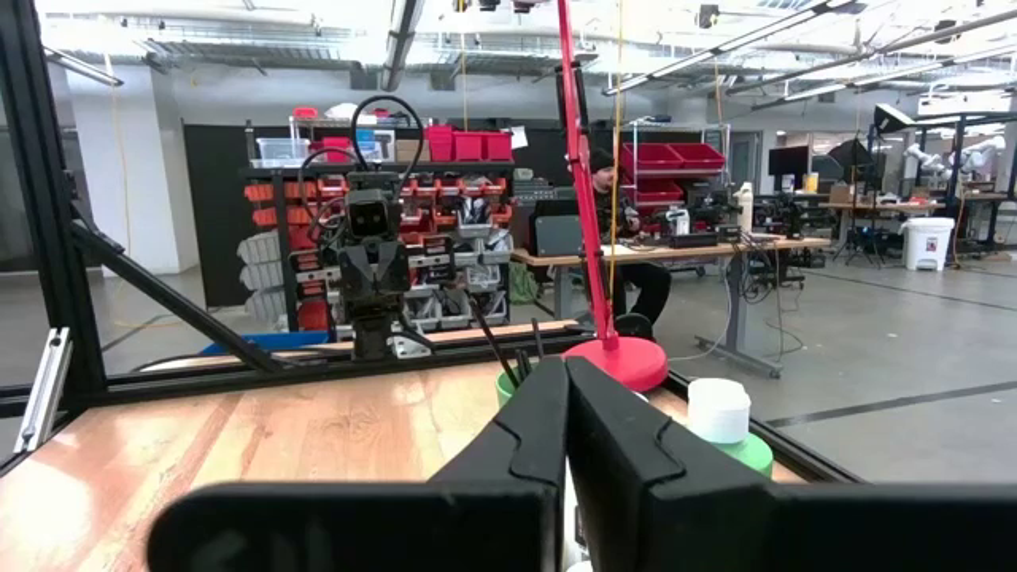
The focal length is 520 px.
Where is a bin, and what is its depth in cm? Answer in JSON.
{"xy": [927, 231], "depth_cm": 492.7}
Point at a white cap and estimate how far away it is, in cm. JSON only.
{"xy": [719, 398], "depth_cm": 23.2}
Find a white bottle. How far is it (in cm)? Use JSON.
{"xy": [742, 193], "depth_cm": 294.9}
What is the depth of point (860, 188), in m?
5.167
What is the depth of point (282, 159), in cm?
240.2
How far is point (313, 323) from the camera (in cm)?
251.2
